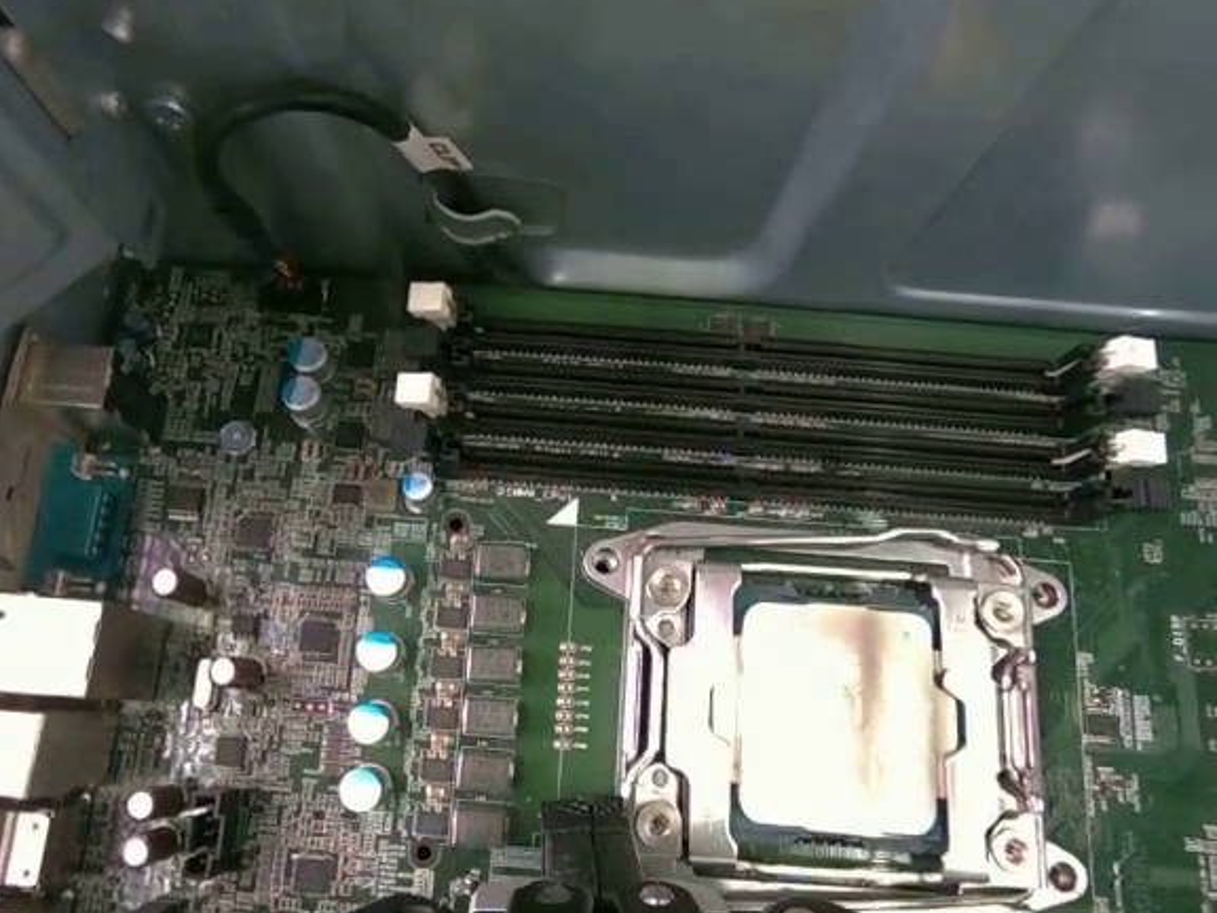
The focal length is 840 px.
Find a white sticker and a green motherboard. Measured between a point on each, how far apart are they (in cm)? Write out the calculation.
White sticker: pixel (429, 153), depth: about 15.3 cm
Green motherboard: pixel (284, 518), depth: about 17.9 cm
Difference in the image plane: about 7.6 cm
Depth difference = 17.9 - 15.3 = 2.6 cm
Total distance = sqrt(difference in the image plane^2 + depth difference^2) = sqrt(7.6^2 + 2.6^2) = 8.0 cm
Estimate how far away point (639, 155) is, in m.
0.153
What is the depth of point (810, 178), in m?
0.154
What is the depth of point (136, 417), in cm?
17.3
